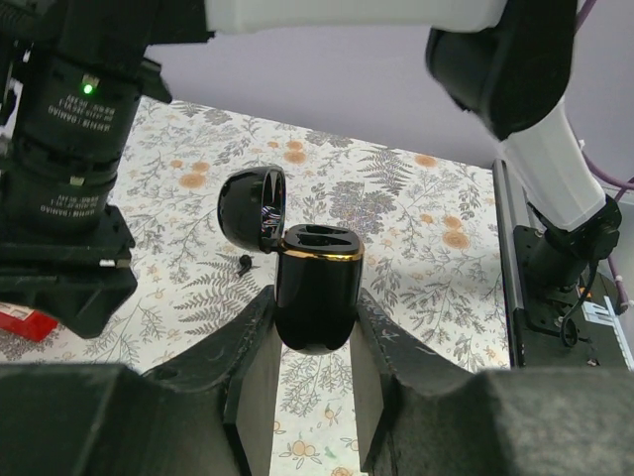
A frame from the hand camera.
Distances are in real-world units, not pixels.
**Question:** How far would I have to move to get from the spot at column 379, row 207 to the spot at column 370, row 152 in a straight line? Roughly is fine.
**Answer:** They're about 17 centimeters apart.

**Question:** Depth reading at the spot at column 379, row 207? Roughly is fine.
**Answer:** It's about 65 centimeters away.

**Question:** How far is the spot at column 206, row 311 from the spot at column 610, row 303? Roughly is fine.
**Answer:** It comes to 51 centimeters.

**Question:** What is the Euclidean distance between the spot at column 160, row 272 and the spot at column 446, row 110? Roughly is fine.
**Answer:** Roughly 57 centimeters in a straight line.

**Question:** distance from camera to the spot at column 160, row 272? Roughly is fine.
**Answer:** That's 51 centimeters.

